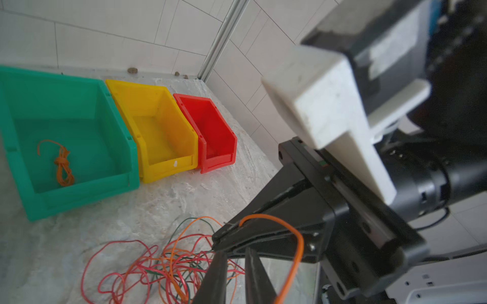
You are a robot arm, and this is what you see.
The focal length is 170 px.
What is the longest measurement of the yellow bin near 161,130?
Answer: 178 mm
